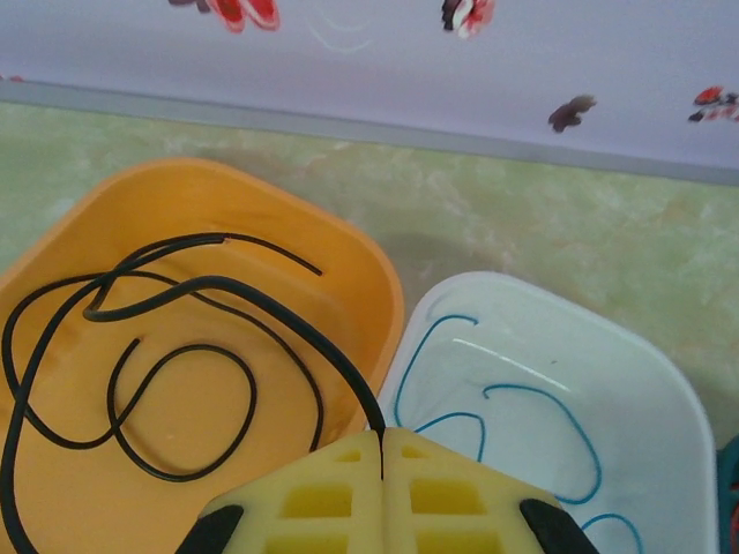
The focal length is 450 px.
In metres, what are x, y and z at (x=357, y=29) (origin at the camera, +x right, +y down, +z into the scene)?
(-0.011, -0.176, 0.317)

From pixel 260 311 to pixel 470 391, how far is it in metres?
0.14

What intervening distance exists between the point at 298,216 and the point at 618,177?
313 mm

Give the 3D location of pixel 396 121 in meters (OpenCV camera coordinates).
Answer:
(0.021, -0.134, 0.387)

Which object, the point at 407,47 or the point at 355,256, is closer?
the point at 355,256

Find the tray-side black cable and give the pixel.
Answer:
(266, 298)

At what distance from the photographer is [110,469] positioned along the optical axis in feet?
0.70

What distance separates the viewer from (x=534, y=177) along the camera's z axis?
37.9 centimetres

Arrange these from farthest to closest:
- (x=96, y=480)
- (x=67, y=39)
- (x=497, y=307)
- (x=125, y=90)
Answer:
(x=125, y=90) → (x=67, y=39) → (x=497, y=307) → (x=96, y=480)

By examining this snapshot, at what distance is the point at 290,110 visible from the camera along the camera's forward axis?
1.206 ft

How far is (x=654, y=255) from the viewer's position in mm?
366

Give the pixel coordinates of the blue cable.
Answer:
(554, 398)

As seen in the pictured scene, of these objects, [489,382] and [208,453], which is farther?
[489,382]

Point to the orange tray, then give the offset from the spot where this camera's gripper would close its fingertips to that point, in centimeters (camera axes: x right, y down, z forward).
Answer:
(346, 248), offset (-1.5, -5.2, 14.8)

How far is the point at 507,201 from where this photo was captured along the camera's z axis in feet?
1.18

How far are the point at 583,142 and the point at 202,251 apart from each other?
0.36 metres

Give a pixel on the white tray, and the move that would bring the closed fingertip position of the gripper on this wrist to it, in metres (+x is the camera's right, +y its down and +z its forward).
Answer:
(647, 358), offset (0.147, 0.007, 0.149)

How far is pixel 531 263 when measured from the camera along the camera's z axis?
0.33 metres

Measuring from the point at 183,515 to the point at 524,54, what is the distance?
1.230 ft

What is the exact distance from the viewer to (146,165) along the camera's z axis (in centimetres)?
22.6

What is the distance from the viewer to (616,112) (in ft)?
1.30
